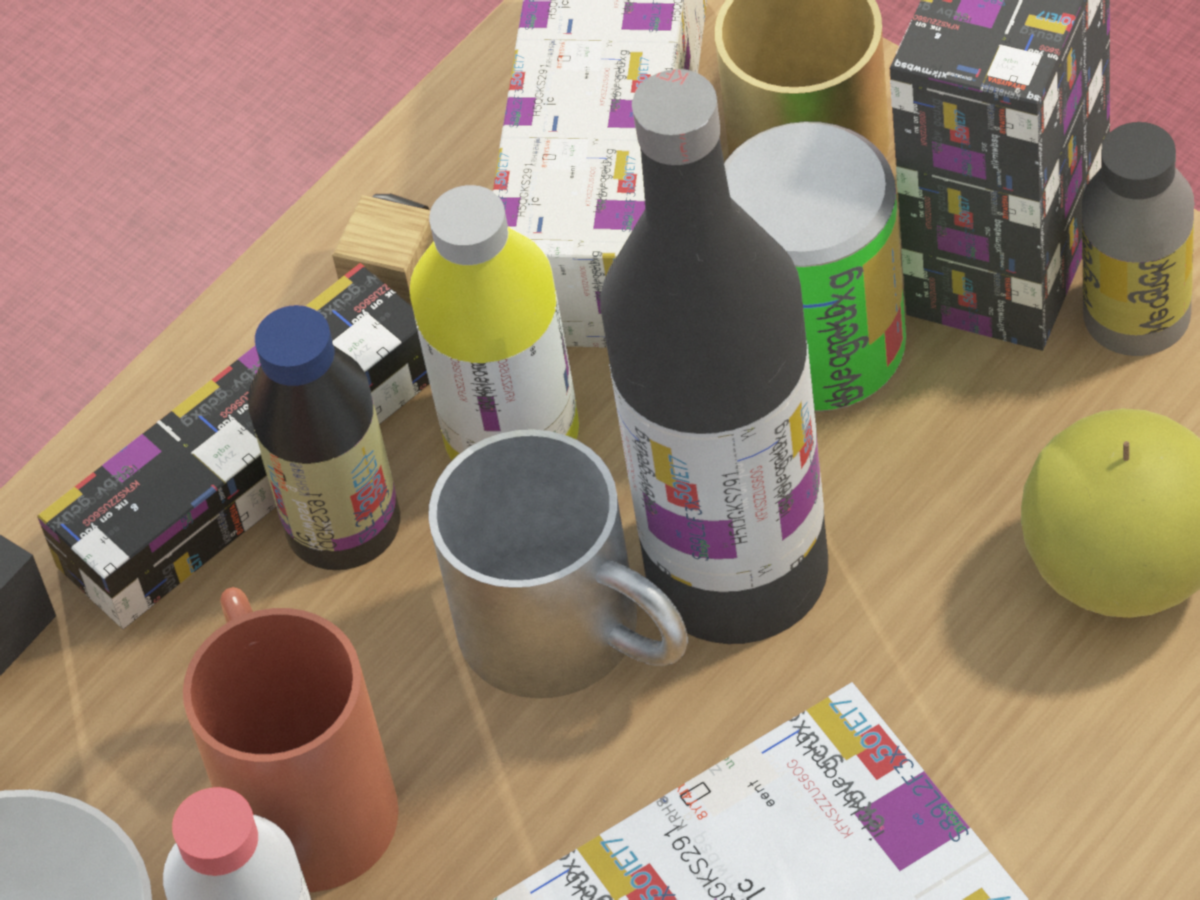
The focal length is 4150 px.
the block @ (384, 242) range from camera (m): 1.78
more distant: the mug @ (535, 532) or the spot at pixel (894, 30): spot at pixel (894, 30)
Euclidean distance the mug @ (535, 532) to the box @ (212, 463) (m): 0.14
depth reading for the spot at pixel (870, 895) (m): 1.60
the spot at pixel (430, 33) vs the spot at pixel (555, 671) closest: spot at pixel (555, 671)
